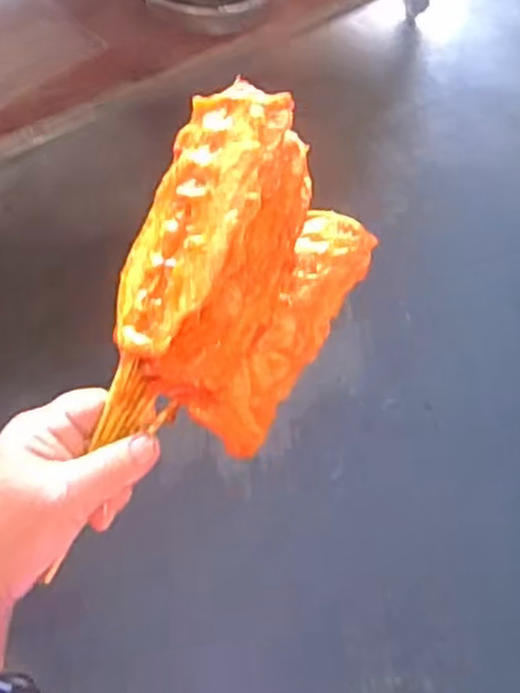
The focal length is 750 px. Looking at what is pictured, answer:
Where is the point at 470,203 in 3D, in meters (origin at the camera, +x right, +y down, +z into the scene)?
(0.524, -0.359, 1.818)

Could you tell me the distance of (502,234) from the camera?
1782 mm

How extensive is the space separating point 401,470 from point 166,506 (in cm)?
44.5

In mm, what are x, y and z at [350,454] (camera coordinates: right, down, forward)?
(174, 193, 1471)

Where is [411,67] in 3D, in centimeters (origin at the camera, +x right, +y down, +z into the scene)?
(43.7, -80.6, 205.8)

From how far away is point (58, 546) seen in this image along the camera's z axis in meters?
0.386

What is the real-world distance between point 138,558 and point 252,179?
1.116 metres

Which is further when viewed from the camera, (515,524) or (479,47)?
(479,47)

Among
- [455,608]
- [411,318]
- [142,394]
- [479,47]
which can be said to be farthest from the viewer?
[479,47]

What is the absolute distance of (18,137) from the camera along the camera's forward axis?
1.626m

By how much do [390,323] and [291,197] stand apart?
119.7 centimetres

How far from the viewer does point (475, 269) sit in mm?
1736

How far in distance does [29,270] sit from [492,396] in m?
1.046

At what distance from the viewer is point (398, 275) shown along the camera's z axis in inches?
65.95

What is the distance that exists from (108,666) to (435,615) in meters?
0.551

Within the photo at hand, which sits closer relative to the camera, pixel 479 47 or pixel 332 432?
pixel 332 432

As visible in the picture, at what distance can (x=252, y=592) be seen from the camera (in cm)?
140.3

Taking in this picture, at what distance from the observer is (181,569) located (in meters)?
1.410

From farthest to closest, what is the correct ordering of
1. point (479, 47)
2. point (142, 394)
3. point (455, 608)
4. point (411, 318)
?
point (479, 47)
point (411, 318)
point (455, 608)
point (142, 394)

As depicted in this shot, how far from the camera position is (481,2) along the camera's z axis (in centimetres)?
227.9

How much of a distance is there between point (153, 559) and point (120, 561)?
0.057 metres

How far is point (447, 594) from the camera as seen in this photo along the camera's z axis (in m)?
1.386

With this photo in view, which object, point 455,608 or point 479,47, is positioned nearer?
point 455,608
